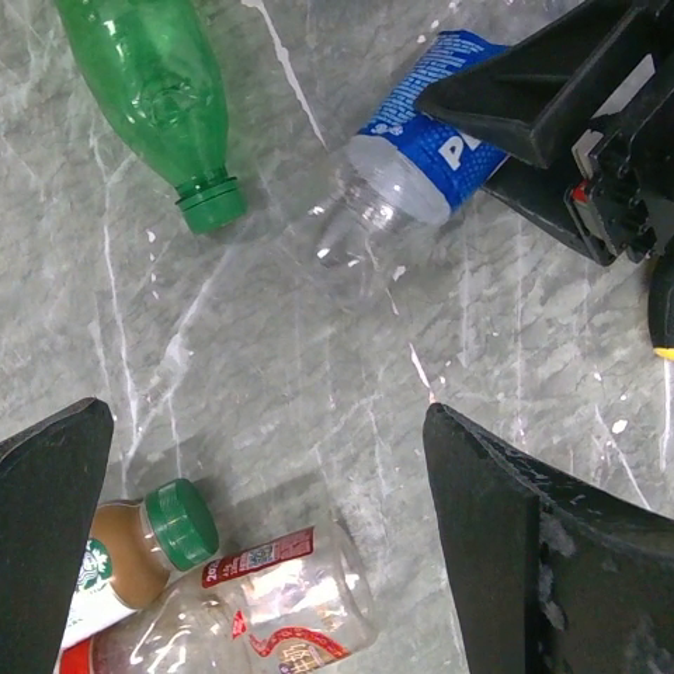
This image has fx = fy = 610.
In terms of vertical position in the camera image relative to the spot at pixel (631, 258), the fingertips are further down.
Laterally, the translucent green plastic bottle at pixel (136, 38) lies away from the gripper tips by 61 millimeters left.
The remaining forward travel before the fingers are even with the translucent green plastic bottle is 181 millimeters.
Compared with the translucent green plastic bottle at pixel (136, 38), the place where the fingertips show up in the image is lower.
